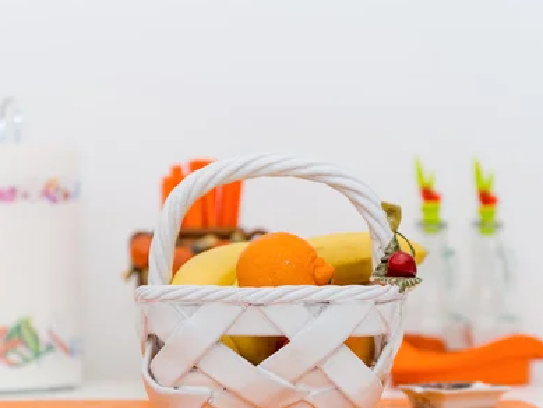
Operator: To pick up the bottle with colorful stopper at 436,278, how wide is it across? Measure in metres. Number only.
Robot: 0.05
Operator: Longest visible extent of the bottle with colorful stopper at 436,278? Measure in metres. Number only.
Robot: 0.17
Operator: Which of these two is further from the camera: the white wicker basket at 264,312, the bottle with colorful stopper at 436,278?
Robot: bottle with colorful stopper
